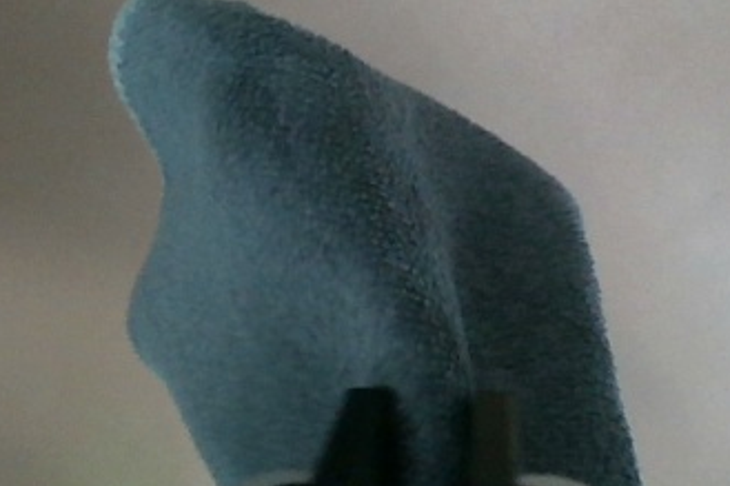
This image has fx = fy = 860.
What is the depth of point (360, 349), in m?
0.153
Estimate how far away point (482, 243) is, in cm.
18.0
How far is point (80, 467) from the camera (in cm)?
65.1
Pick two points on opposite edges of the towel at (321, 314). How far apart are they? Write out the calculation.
Physical size ≈ 9.5 cm
Edges: (180, 413), (536, 164)
Size in pixels = √((536 − 180)² + (413 − 164)²) = 434 px
